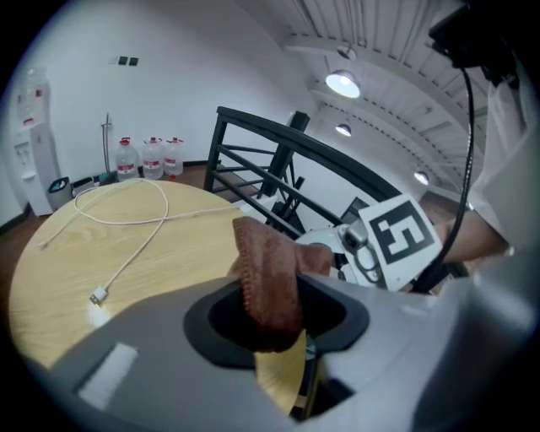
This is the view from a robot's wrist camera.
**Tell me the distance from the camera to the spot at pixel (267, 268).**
9.1cm.

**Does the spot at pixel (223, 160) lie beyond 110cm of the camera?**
Yes.

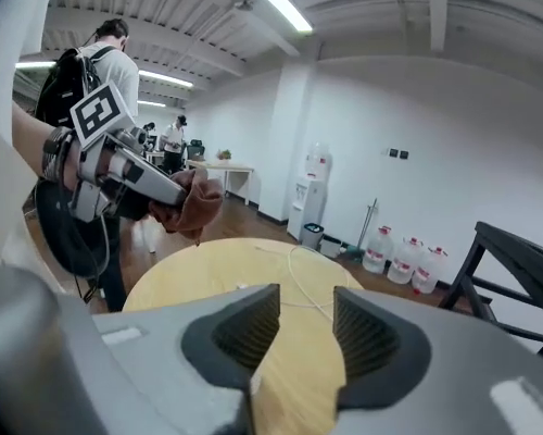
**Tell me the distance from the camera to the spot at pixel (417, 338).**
3.9cm.

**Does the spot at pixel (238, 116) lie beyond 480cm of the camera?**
No.

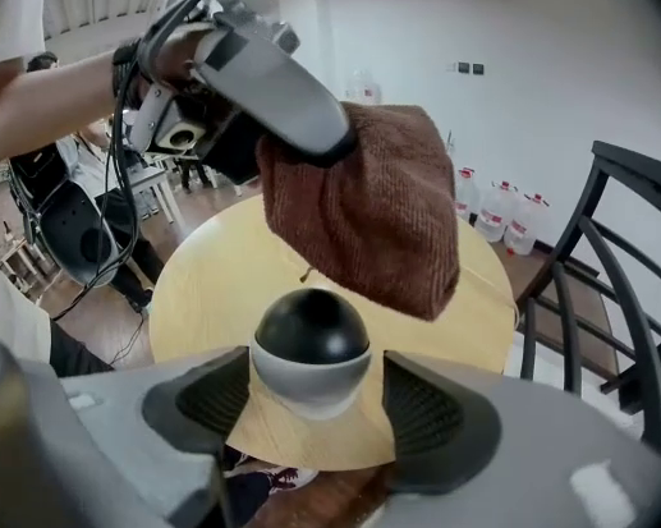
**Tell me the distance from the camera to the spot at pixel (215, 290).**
25.8cm.

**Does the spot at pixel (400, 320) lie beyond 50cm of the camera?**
No.

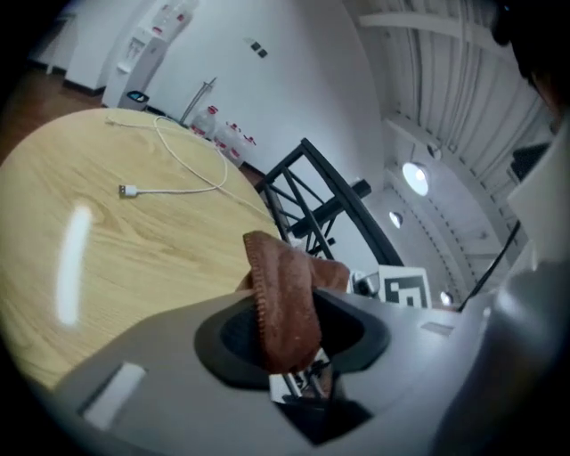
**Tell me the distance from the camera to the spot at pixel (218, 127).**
124.0cm.

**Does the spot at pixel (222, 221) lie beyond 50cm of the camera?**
No.

